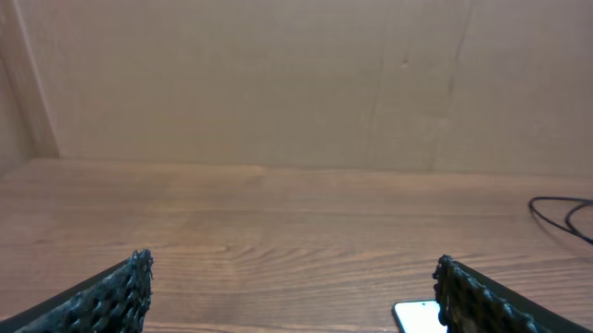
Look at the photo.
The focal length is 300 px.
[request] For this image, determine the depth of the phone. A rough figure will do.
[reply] 34 cm
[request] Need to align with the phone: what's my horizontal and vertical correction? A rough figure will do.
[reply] right by 14 cm / down by 22 cm
